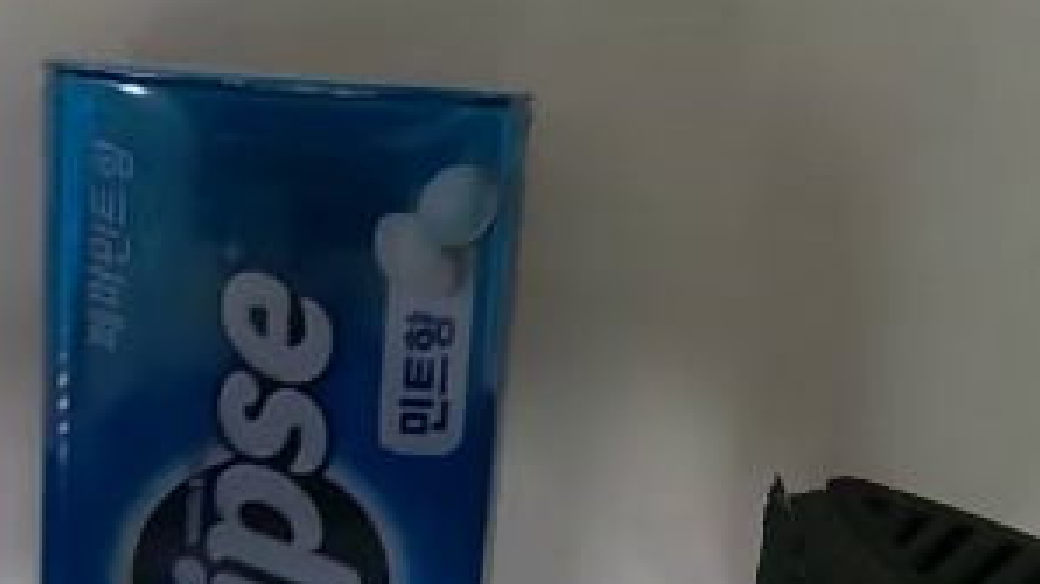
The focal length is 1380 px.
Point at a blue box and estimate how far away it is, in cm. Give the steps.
Pixel: (281, 253)
Opposite edges: (47, 498), (487, 527)
Span in the image = √((487 − 47)² + (527 − 498)²) = 441 px
True span ≈ 3.5 cm
Depth = focal length × true span / span in the image = 1380 × 3.5 / 441 = 11.0 cm
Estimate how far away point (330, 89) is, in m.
0.10
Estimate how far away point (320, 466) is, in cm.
11.0
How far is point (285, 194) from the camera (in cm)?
10.5
